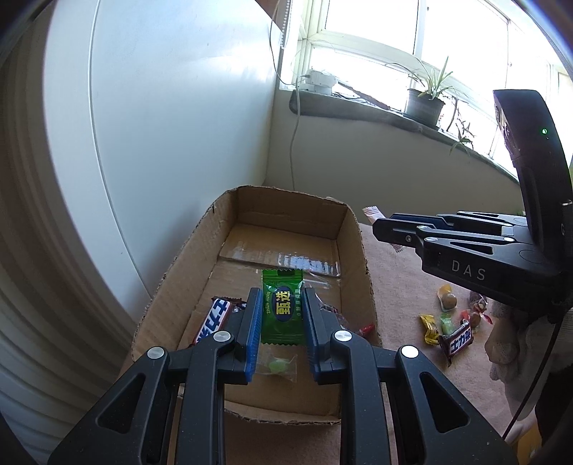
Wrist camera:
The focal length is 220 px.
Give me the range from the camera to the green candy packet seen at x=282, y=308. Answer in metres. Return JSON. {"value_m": 0.114}
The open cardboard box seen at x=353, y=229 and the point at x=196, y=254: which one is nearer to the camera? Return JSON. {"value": "point at x=196, y=254"}
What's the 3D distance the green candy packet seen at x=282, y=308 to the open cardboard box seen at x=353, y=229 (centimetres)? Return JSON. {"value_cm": 17.3}
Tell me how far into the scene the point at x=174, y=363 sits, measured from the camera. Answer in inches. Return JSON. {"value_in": 2.5}
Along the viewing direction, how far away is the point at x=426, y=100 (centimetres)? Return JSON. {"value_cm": 50.5}
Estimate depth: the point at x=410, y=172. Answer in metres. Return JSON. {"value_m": 0.636}
